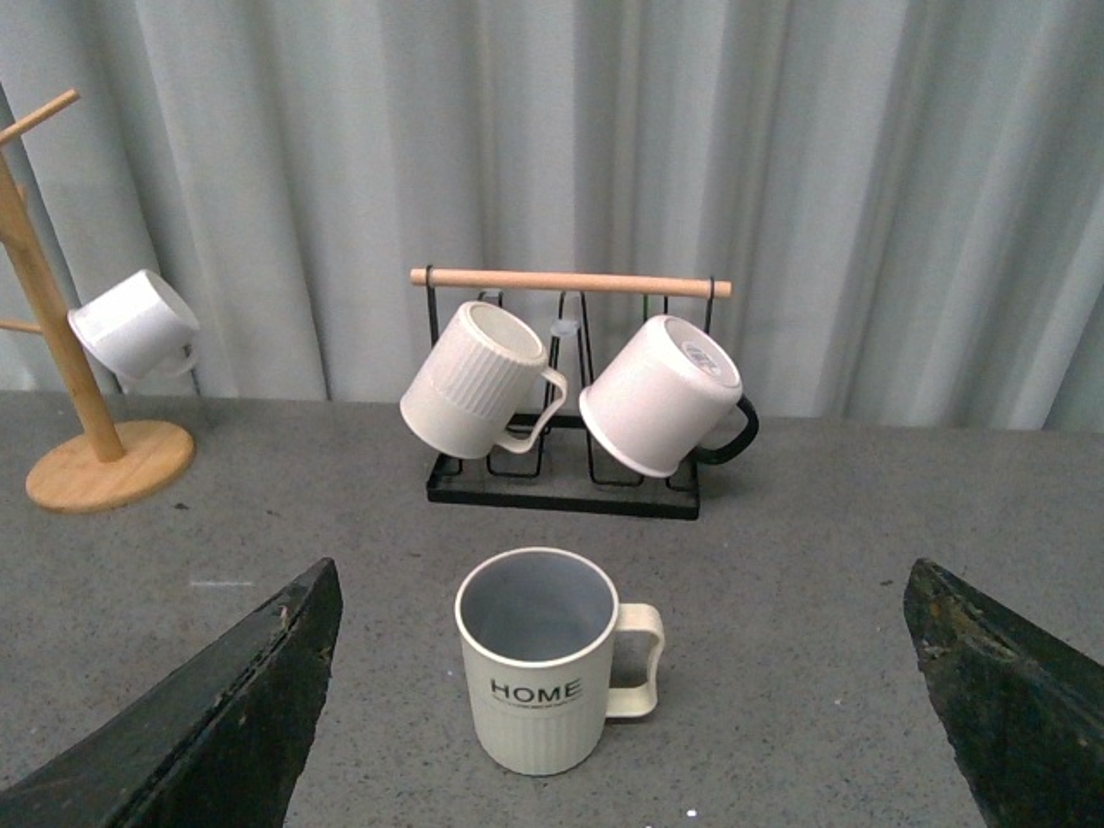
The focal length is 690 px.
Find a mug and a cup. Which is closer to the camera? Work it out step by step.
Mug: pixel (673, 383), depth ≈ 46.7 cm
Cup: pixel (542, 613), depth ≈ 40.8 cm
Comparison: 40.8 < 46.7
Closer to the camera: cup
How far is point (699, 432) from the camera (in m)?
0.491
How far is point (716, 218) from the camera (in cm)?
61.7
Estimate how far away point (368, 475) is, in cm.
60.6
